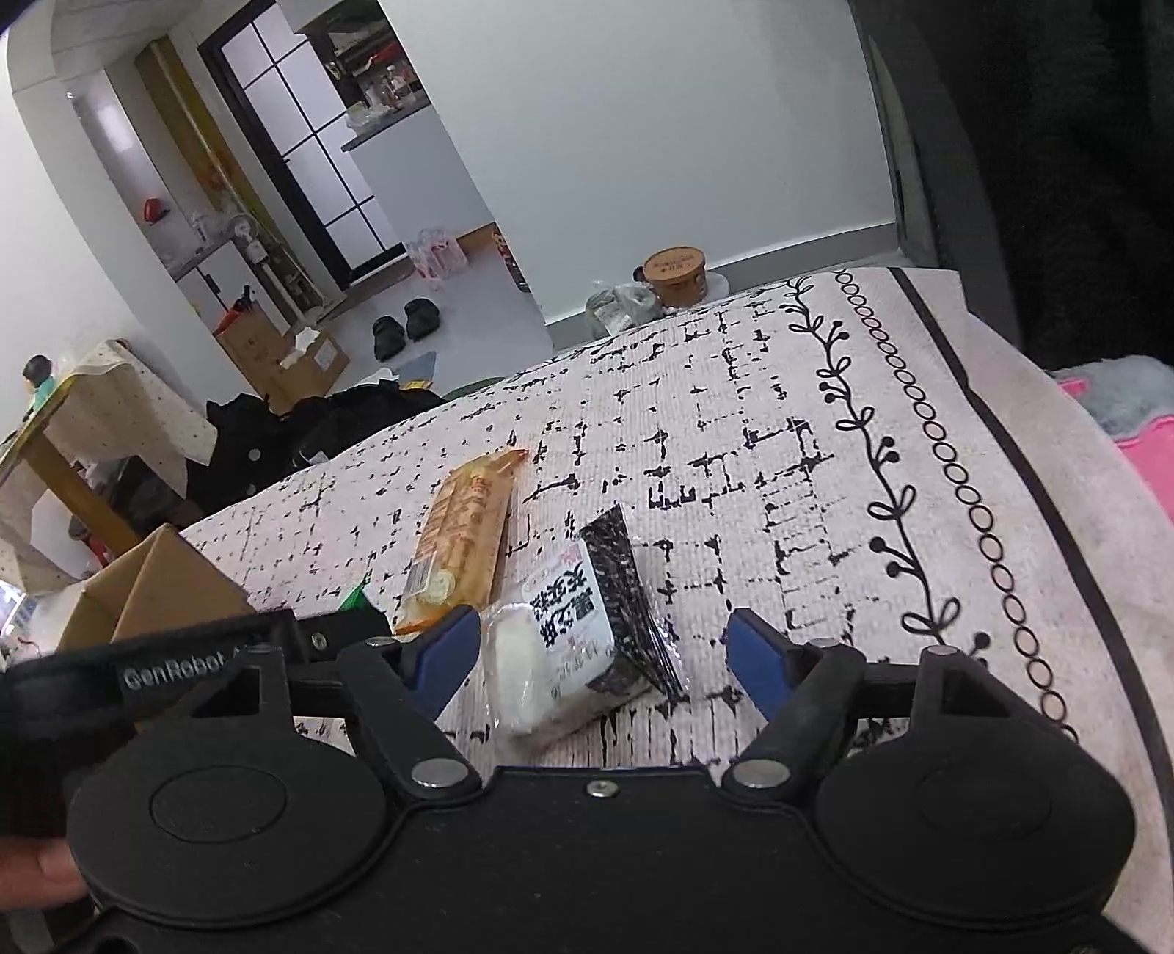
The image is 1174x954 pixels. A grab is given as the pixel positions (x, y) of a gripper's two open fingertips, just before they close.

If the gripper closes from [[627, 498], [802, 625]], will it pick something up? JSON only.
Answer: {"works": false, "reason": "slips"}

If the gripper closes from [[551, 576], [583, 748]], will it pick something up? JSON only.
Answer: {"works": true}

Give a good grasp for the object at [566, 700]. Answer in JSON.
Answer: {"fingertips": [[637, 522], [685, 721]]}

